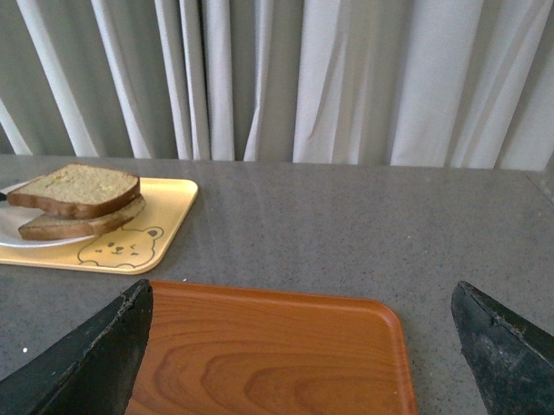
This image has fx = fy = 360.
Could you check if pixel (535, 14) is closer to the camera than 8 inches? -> No
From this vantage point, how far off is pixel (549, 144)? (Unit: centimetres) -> 61.4 centimetres, roughly.
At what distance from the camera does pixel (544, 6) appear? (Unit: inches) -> Approximately 19.4 inches.
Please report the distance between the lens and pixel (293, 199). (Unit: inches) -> The depth is 23.2 inches.
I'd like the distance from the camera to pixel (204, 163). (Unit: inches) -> That's 27.7 inches.
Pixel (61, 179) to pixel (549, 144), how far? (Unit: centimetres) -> roughly 78.9 centimetres
